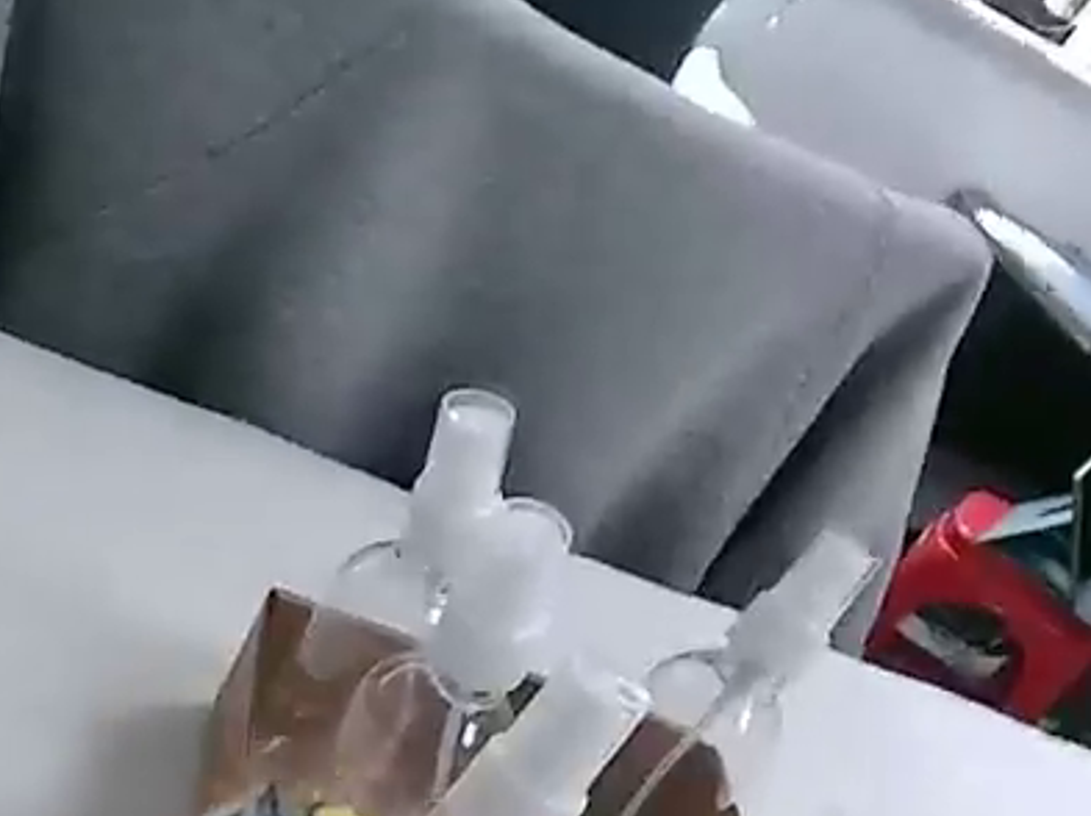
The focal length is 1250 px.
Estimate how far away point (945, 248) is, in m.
0.546
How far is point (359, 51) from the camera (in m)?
0.464
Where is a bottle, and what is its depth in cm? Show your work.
Position in the image: (520, 800)
Opposite edges: (497, 736), (584, 809)
Apparent size = √((584 − 497)² + (809 − 736)²) = 114 px
Actual size ≈ 2.2 cm
Depth = focal length × actual size / apparent size = 1250 × 2.2 / 114 = 24.1 cm
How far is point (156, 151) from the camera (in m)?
0.487
